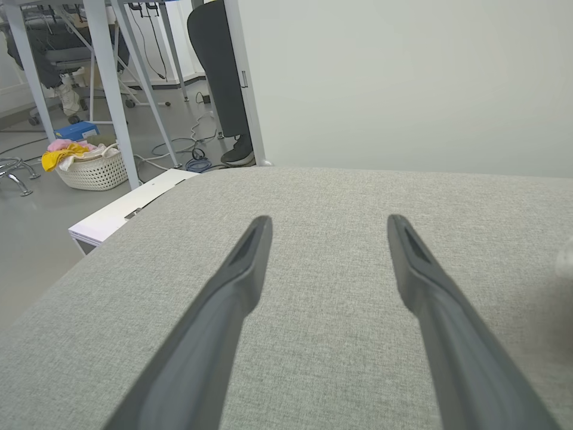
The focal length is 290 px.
the depth at the spot at (76, 61)?
a. 360.4 centimeters
b. 207.9 centimeters
Answer:
b.
I want to know how far the spot at (76, 319) is from the camera.
a. 18.2 centimeters
b. 26.3 centimeters
c. 12.6 centimeters
Answer:
b.
Which is nearest the camera out of the spot at (447, 101) and the spot at (399, 180)?
a. the spot at (447, 101)
b. the spot at (399, 180)
Answer:
b.
Compute the depth of the spot at (418, 74) in camera coordinates.
a. 78.3 centimeters
b. 33.7 centimeters
c. 51.3 centimeters
d. 119.4 centimeters
Answer:
c.
